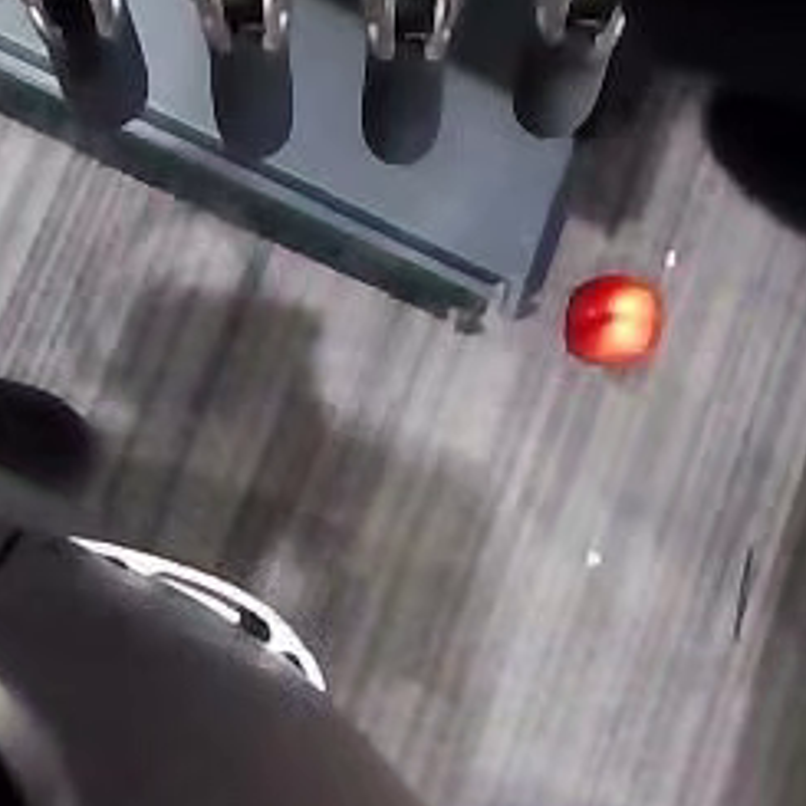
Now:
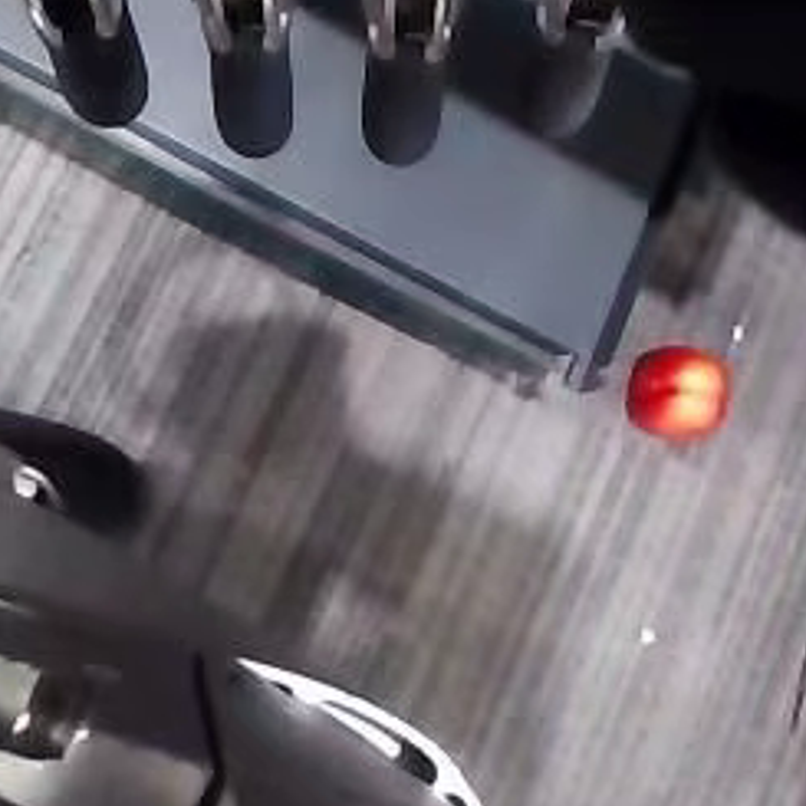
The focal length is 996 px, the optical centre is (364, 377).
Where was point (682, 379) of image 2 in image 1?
[617, 307]
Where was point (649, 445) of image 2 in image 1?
[589, 373]
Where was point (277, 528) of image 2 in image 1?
[225, 473]
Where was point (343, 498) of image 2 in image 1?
[291, 440]
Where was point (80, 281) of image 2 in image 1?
[14, 234]
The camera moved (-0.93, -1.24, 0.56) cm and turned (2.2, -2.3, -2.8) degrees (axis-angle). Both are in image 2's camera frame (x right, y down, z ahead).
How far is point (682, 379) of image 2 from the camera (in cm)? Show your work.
Same point in image 1: (617, 307)
Lens distortion: small
Corrected for the turn = (617, 307) rotated by (-2.2, 2.3, 2.8) degrees = (662, 358)
Parallax in y = 358 - 379 = -21 px
Pixels from centre = 358 - 377 = -19 px
Depth = (focal length * move down - pixels from centre * move ahead) / parallax = (996 * (-1.24) - (-19) * 0.56) / (-21) = (-1235.04 - (-10.64)) / (-21) = -1224.4 / (-21) = 58.3 cm
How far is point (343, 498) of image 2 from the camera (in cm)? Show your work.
Same point in image 1: (291, 440)
Lens distortion: small
Corrected for the turn = (291, 440) rotated by (-2.2, 2.3, 2.8) degrees = (327, 476)
Parallax in y = 476 - 498 = -22 px
Pixels from centre = 476 - 377 = 99 px
Depth = (focal length * move down - pixels from centre * move ahead) / parallax = (996 * (-1.24) - 99 * 0.56) / (-22) = (-1235.04 - 55.44) / (-22) = -1290.48 / (-22) = 58.7 cm
